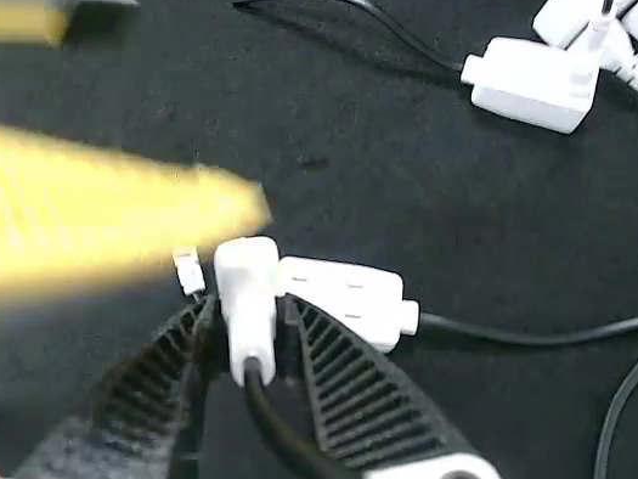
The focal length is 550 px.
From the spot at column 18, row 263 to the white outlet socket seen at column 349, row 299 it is 15 centimetres.
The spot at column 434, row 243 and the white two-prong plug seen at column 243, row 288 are 13 centimetres apart.
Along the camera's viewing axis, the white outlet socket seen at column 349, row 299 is 21 centimetres out.
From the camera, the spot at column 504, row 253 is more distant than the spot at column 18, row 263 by 17 centimetres.
